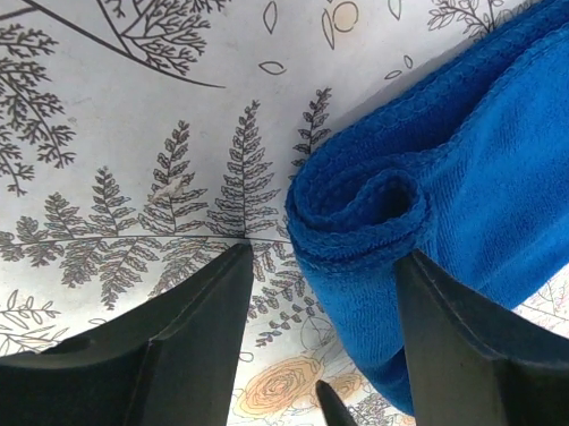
Q1. Left/right offset of the blue cloth near (549, 133) with respect to the end effector, in millimetres? Leave out the unit. Positive means right.
A1. +77

Q2. How far forward must the end effector still travel before its fingertips draw even with the blue cloth near (549, 133), in millimetres? Leave out the unit.
A2. 40

